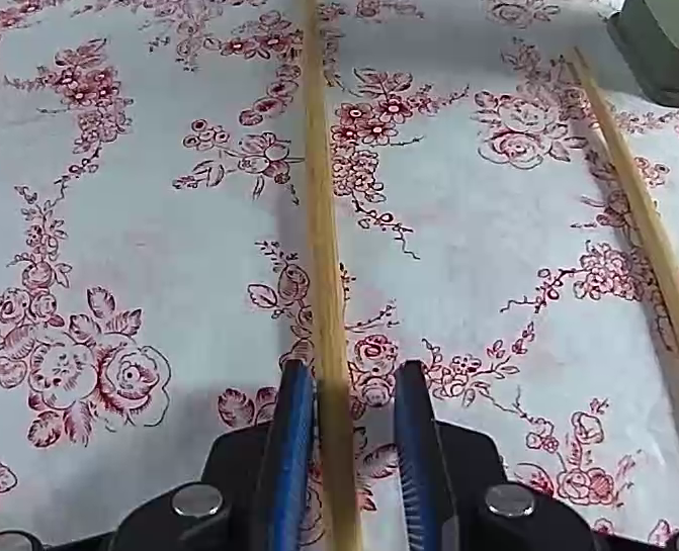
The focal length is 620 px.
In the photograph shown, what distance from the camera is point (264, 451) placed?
0.098m

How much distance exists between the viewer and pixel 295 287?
5.81 inches

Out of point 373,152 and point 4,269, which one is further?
point 373,152

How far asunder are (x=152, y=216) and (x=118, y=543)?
10.1 centimetres

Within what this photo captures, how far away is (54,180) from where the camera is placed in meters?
0.162

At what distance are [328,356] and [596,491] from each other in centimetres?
6.7

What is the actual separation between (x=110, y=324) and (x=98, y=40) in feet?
0.387

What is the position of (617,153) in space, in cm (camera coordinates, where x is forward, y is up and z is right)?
(17.7, 3.7, 8.6)

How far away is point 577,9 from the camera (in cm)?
23.3

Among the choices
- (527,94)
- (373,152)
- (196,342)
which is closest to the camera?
(196,342)

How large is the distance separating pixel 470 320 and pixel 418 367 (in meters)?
0.027

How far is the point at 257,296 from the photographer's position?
0.478 ft

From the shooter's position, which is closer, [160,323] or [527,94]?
[160,323]

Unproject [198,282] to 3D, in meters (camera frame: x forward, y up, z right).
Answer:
(0.147, -0.002, -0.034)

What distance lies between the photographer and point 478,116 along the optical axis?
0.187 metres

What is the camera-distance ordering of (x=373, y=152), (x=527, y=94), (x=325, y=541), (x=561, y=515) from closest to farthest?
(x=561, y=515) → (x=325, y=541) → (x=373, y=152) → (x=527, y=94)

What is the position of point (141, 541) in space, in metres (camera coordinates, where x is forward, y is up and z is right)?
(0.073, -0.035, -0.025)

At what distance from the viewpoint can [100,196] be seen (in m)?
0.160

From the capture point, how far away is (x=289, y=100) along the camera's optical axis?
0.609 ft

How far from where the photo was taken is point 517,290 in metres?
0.151

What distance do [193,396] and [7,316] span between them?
0.052 metres

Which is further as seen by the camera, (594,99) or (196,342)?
(594,99)
